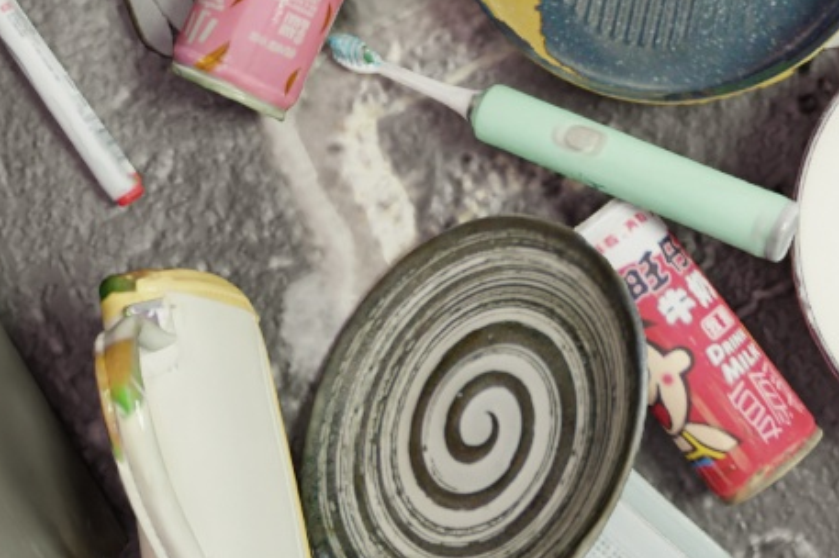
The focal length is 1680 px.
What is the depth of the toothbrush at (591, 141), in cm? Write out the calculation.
Opposite edges: (326, 43), (793, 236)
Real size across the line of sight ~ 21.3 cm
Apparent size = sqrt((793 - 326)**2 + (236 - 43)**2) = 505 px
Depth = focal length * real size / apparent size = 1680 * 21.3 / 505 = 70.9 cm
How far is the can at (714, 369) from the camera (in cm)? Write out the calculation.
Opposite edges: (586, 219), (779, 478)
Real size across the line of sight ~ 13.8 cm
Apparent size = sqrt((779 - 586)**2 + (478 - 219)**2) = 323 px
Depth = focal length * real size / apparent size = 1680 * 13.8 / 323 = 71.8 cm
